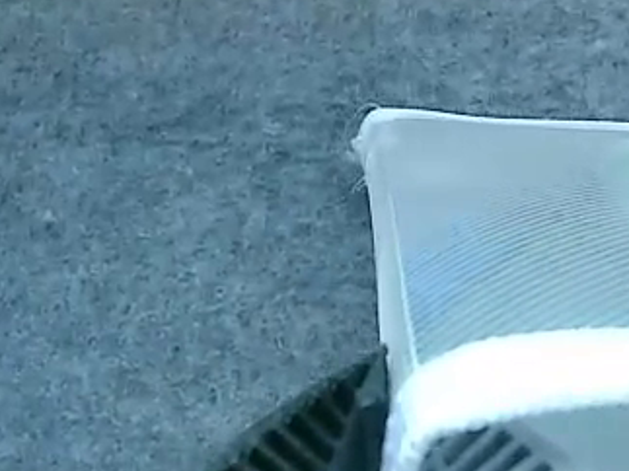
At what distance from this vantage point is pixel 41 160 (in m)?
0.33

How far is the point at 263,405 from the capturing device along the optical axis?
0.30 metres

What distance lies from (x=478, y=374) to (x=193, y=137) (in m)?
0.23

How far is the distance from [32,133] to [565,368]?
26.8cm

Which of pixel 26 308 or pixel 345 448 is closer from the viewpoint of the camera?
pixel 345 448

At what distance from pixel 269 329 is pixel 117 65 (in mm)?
112

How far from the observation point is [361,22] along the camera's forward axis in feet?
1.02

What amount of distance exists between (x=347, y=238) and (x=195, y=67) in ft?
0.28

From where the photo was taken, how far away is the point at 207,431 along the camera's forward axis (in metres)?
0.30

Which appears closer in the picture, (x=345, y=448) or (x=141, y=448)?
(x=345, y=448)

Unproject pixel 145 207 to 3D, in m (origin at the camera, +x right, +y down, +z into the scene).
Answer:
(-0.059, -0.010, 0.319)

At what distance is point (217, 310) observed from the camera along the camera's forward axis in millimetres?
308

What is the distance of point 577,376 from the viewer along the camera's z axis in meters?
0.11

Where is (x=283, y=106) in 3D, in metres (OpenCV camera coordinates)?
(-0.011, -0.045, 0.313)

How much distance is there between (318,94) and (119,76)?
0.07 meters

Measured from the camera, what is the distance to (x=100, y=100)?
0.33 m

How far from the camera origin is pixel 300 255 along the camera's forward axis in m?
0.30

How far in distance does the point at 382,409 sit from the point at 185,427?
19.0 centimetres

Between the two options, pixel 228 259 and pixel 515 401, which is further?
pixel 228 259

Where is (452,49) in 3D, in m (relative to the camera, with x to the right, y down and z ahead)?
(0.048, -0.064, 0.302)

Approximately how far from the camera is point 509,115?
29.5cm
